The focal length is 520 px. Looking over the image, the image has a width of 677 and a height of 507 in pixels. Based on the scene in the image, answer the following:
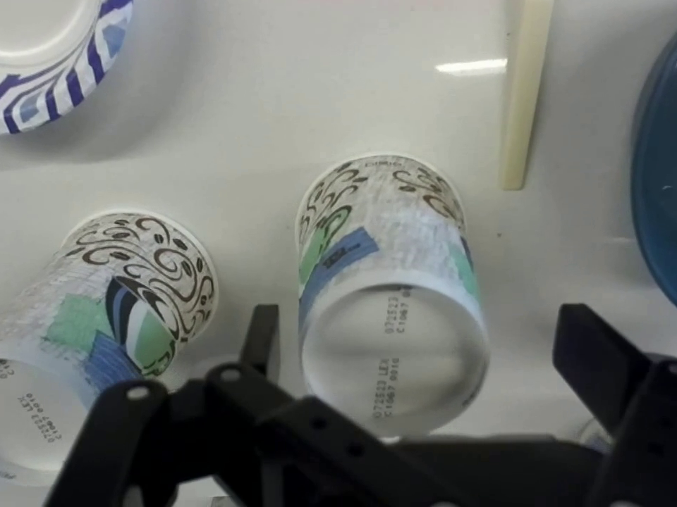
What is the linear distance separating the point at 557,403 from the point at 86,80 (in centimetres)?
29.8

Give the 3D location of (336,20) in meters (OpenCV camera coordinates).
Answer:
(-0.001, -0.102, 0.227)

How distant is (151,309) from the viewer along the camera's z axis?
222mm

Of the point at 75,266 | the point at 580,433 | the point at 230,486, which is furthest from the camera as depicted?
the point at 580,433

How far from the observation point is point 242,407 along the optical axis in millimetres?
102

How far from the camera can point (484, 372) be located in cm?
16.6

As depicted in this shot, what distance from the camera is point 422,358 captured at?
0.543ft

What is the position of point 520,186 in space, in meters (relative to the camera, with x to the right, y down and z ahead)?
(0.087, -0.032, 0.252)

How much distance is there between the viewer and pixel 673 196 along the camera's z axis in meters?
0.248

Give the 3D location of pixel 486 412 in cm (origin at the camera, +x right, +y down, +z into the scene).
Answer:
(8.9, 9.6, 31.4)

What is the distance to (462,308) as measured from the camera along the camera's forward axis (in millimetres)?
155

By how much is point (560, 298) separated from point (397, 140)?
0.408ft

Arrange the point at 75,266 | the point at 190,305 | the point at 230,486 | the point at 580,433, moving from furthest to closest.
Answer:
the point at 580,433 → the point at 190,305 → the point at 75,266 → the point at 230,486

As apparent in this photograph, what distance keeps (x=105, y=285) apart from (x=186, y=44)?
0.372ft

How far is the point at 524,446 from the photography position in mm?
95

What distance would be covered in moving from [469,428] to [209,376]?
0.806ft

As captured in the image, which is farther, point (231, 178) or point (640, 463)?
point (231, 178)

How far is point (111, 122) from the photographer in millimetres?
248

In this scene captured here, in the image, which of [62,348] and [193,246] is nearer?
[62,348]

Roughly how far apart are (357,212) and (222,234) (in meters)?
0.101

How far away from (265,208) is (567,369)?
16.2 centimetres

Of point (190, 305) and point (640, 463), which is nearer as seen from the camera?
point (640, 463)

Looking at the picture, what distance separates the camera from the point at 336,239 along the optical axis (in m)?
0.186
